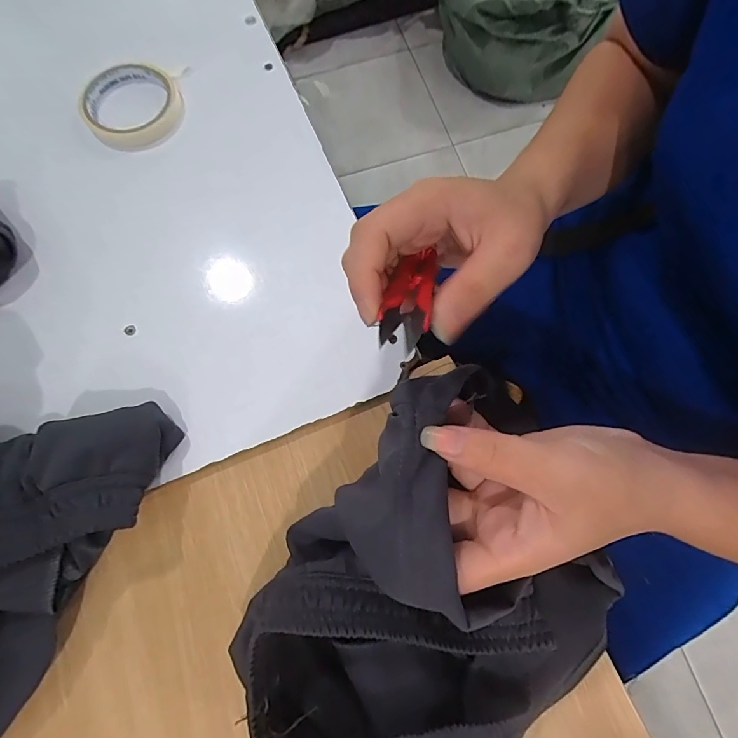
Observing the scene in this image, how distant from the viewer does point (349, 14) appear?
1.375 m

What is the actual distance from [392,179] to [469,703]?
1.272 meters

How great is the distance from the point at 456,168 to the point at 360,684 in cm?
131.4

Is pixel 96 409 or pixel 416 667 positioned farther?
pixel 96 409

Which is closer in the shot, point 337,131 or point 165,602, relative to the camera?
point 165,602

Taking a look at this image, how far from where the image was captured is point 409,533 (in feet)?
0.620

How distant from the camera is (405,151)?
1313 millimetres

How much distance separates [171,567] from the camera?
0.332 m

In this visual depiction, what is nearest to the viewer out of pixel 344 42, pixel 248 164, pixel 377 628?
pixel 377 628

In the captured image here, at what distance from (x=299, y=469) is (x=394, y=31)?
1.617 m

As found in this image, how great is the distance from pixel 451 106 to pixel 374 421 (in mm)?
1368

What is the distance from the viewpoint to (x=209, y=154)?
1.725ft

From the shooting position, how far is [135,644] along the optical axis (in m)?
0.318

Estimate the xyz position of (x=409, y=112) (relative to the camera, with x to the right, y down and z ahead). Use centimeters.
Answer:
(13.0, -79.9, 135.5)

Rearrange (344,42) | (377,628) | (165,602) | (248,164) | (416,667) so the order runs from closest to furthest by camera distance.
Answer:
(377,628) → (416,667) → (165,602) → (248,164) → (344,42)

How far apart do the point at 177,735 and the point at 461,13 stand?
152.1cm

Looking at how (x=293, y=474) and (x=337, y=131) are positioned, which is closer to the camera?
(x=293, y=474)

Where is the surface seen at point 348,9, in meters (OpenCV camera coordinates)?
(-0.061, -1.124, 1.364)

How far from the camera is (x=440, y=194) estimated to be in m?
0.207

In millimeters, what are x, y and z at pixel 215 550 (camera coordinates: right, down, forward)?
(-116, 138, 335)

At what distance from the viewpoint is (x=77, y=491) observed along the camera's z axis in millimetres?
292

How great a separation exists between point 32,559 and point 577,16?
1.541 metres

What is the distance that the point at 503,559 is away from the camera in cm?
19.0
